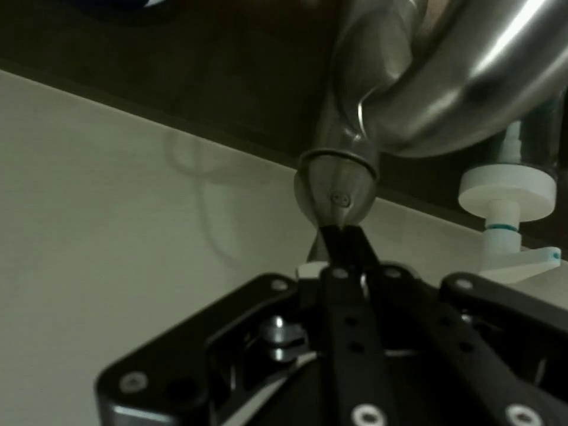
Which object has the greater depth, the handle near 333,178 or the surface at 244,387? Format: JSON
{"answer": "handle near 333,178"}
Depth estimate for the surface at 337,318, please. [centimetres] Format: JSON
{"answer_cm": 9.9}
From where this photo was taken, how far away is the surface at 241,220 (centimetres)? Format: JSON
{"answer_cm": 36.2}
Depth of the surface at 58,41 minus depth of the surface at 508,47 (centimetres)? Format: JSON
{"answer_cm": 24.7}
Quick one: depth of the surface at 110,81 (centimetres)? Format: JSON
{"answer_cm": 34.5}
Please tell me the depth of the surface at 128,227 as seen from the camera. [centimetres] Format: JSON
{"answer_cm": 34.7}
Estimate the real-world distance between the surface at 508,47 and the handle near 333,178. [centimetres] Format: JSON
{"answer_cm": 15.6}
